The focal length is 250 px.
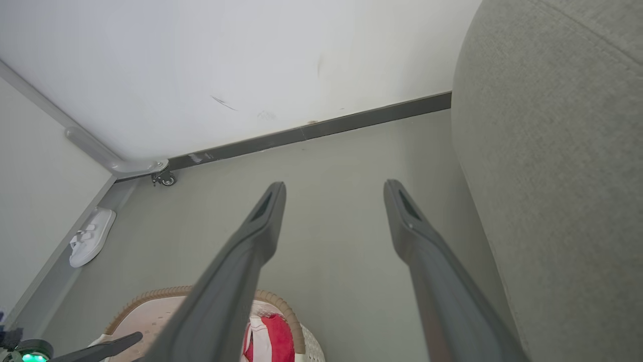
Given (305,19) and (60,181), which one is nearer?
(305,19)

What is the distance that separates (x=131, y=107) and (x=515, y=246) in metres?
0.823

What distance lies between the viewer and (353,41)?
1.602 feet

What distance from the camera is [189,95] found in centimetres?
60.7

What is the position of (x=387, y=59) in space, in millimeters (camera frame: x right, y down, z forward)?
(138, -245, 513)

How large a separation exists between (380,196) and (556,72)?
374 mm

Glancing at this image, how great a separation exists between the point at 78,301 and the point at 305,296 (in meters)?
0.616

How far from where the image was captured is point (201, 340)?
0.178 feet

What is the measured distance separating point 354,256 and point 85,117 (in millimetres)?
815

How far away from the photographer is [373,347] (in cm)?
35.3

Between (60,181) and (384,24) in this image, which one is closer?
(384,24)

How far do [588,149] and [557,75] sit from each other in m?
0.053

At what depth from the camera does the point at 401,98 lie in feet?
1.921

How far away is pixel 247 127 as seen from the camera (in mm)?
681

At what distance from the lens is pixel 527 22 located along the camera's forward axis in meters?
0.176

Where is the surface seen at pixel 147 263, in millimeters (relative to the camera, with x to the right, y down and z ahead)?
(-424, 208, 601)

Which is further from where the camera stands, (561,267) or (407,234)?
(561,267)

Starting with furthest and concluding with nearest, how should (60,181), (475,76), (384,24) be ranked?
(60,181)
(384,24)
(475,76)

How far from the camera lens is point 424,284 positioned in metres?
0.070

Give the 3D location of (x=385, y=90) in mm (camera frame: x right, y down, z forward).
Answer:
(148, -201, 572)

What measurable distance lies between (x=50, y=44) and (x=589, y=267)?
901mm

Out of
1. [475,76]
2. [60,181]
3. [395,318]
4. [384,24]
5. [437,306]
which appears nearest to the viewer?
[437,306]

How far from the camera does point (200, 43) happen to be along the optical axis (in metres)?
0.508
